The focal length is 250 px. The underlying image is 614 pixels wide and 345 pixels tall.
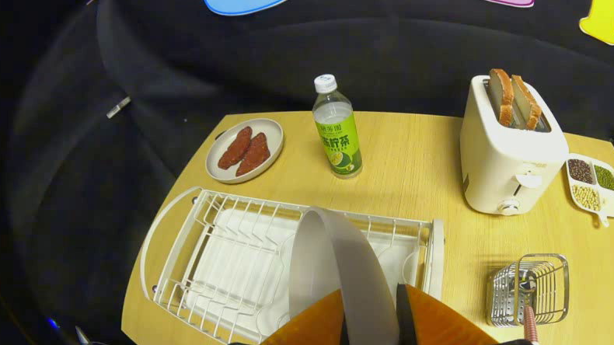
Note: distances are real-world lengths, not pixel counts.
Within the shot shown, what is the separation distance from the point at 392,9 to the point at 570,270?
0.648m

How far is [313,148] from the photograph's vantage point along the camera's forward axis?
0.541m

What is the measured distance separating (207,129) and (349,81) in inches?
22.10

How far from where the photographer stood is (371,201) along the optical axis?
1.369ft

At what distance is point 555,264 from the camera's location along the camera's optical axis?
21.9 cm

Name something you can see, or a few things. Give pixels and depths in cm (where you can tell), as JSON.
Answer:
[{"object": "spoon", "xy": [529, 322], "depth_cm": 12.6}, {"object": "green-labelled bottle", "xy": [336, 128], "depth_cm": 36.5}, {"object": "wooden table", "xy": [420, 163], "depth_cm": 43.9}, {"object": "plate", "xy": [343, 272]}, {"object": "toaster", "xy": [510, 158], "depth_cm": 22.6}, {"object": "wire basket", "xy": [533, 287]}]

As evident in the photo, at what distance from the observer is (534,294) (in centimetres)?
19.4

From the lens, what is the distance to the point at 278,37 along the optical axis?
52.4 centimetres

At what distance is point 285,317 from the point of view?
31.3 cm

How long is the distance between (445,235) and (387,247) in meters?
0.096

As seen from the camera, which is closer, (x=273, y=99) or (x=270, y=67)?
(x=270, y=67)

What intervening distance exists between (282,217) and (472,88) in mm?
401

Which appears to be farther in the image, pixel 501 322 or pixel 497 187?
pixel 497 187

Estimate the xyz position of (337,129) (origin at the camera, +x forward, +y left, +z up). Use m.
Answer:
(0.366, -0.043, 0.072)

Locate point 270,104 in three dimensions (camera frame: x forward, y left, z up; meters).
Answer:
(0.719, 0.116, 0.224)

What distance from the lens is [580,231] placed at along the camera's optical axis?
9.00 inches

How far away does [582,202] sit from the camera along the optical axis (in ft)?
0.808

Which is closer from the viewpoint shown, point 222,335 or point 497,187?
point 497,187
